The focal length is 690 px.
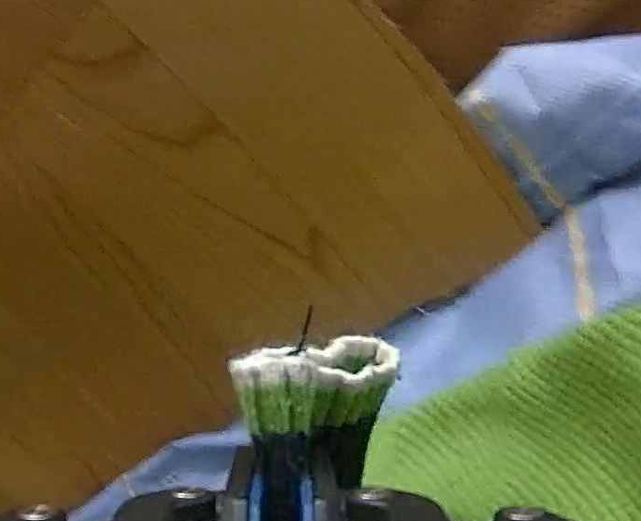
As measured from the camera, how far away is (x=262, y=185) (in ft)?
1.07

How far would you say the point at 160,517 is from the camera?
0.285 ft

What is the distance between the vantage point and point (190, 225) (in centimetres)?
33.6

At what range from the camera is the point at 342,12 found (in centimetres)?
28.6

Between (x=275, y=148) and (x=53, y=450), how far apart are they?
24.1cm

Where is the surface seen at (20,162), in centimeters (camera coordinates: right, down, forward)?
(-15.0, -5.1, 32.3)

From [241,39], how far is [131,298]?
14.8 cm

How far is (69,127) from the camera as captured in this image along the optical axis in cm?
31.5

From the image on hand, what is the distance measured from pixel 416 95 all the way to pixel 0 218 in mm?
220

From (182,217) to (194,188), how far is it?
0.02 metres

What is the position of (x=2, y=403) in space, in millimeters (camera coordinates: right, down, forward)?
(-197, 87, 390)

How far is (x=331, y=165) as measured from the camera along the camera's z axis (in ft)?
1.05

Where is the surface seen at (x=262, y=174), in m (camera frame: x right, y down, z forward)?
(-0.027, -0.040, 0.323)

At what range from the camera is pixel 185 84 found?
30.5 centimetres

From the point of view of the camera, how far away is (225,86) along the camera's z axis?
304 millimetres

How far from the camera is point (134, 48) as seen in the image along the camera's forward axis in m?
0.30
